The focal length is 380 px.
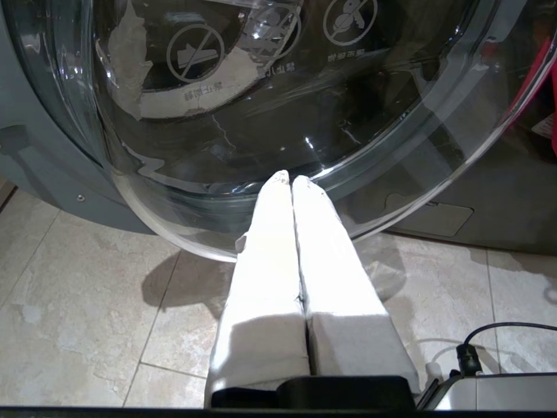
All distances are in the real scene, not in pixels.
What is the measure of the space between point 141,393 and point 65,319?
24.6 cm

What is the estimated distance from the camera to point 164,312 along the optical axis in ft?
2.631

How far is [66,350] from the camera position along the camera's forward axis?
76.2 cm

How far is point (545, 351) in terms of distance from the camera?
759 millimetres

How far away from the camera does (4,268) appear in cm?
86.9

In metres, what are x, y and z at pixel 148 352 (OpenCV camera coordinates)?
(-0.269, 0.295, 0.758)

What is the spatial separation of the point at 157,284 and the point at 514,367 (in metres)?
0.741

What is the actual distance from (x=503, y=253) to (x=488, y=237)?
0.262 feet

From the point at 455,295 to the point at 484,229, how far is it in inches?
6.00

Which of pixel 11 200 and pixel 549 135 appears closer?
pixel 549 135

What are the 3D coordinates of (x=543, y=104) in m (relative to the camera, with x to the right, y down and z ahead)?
(0.398, -0.157, 0.594)

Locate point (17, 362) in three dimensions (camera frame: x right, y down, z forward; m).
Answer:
(-0.548, 0.322, 0.752)

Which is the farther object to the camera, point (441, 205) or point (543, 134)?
point (441, 205)

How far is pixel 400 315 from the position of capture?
795 mm

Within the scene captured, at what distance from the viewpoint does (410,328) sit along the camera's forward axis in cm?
78.1

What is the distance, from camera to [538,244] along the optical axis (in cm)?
83.0

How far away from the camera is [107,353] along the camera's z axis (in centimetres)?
75.8

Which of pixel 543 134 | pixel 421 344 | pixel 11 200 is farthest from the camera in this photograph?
pixel 11 200

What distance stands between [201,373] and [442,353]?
475 mm

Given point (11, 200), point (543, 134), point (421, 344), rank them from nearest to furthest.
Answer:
point (543, 134), point (421, 344), point (11, 200)

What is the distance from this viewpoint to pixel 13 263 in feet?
2.865

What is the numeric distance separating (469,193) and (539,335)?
32.9 cm
